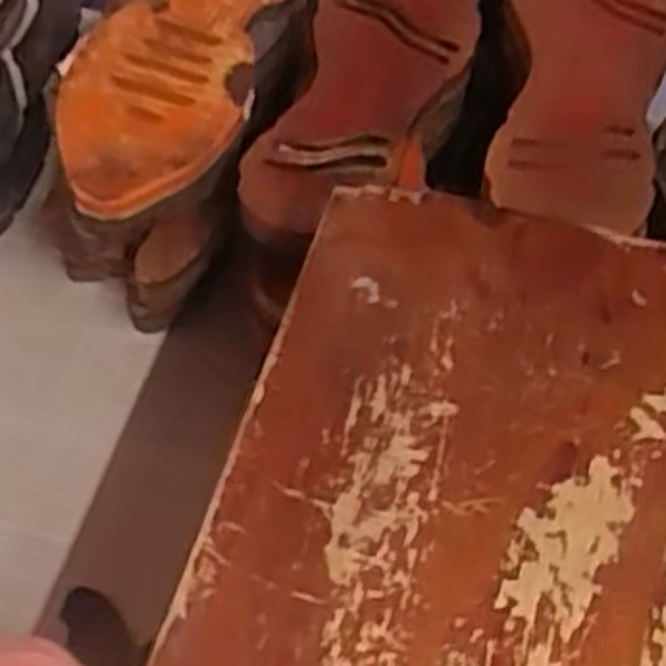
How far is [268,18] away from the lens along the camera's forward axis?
2.363ft

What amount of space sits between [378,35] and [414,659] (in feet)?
1.423

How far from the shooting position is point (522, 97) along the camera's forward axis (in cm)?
62.5

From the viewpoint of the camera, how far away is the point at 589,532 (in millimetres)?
401

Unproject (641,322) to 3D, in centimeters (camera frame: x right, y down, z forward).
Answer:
(13.2, -0.5, 45.9)

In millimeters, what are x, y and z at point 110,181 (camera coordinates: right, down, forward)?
(-113, -77, 574)

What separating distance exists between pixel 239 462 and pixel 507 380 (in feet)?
0.368

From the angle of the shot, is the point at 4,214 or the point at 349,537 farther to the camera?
the point at 4,214

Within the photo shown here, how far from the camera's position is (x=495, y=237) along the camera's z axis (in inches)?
19.32

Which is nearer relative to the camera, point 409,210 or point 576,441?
point 576,441

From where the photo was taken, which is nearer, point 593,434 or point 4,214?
point 593,434

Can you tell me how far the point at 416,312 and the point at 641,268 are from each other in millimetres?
104

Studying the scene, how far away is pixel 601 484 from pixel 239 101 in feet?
1.107

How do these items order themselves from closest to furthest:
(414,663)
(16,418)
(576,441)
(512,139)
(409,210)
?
(414,663)
(576,441)
(409,210)
(512,139)
(16,418)

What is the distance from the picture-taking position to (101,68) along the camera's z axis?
655 mm

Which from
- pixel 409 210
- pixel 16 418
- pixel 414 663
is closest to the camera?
pixel 414 663

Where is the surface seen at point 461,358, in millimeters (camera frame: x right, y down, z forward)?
(52, 11, 444)

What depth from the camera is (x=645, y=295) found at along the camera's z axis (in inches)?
18.38

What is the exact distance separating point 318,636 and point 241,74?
378 mm

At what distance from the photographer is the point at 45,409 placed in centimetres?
67.0

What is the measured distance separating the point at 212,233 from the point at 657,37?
0.986ft

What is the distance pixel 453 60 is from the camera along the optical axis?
670 mm

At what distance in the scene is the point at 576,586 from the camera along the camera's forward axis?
1.269ft
